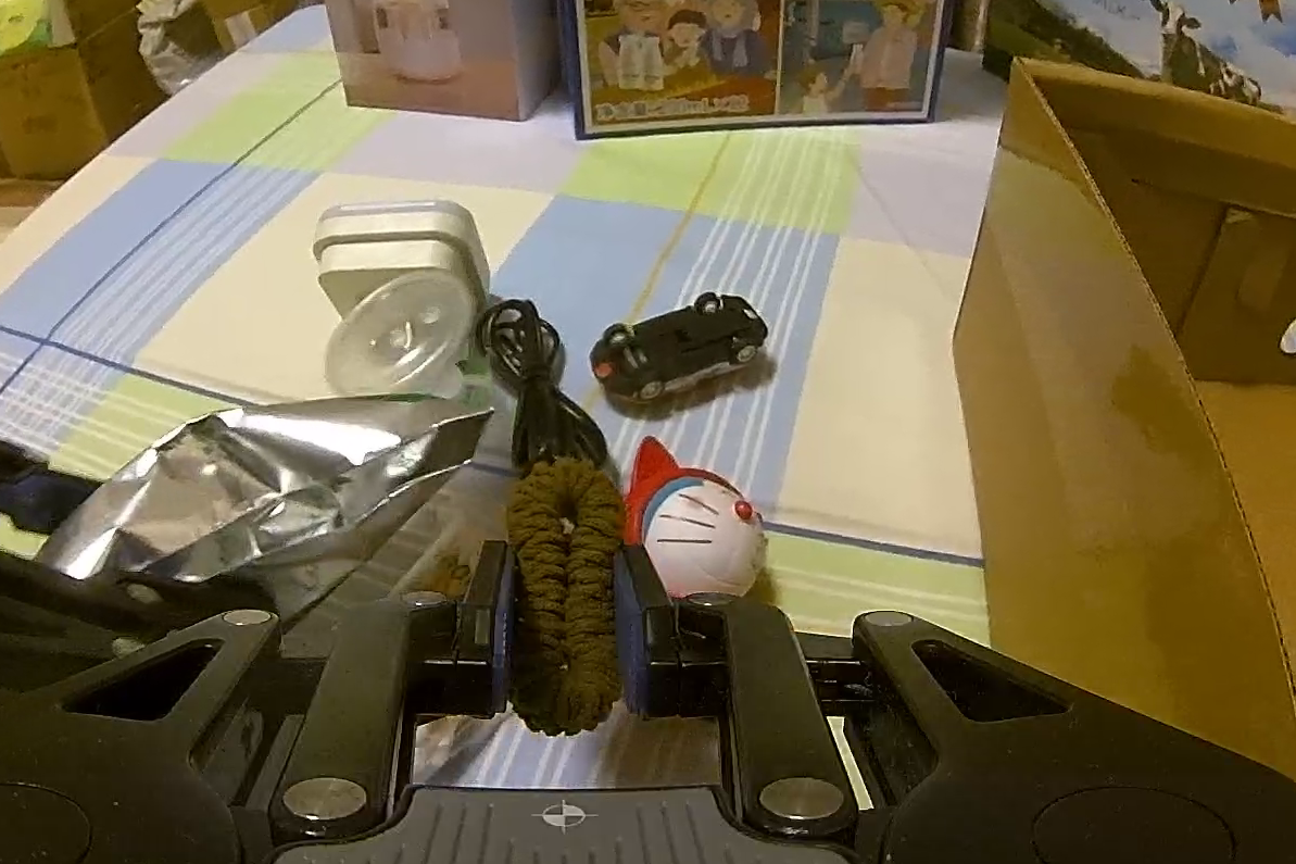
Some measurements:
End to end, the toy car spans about 0.066 m.
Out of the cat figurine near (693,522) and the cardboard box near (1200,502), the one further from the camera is the cat figurine.
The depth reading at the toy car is 0.294 m.
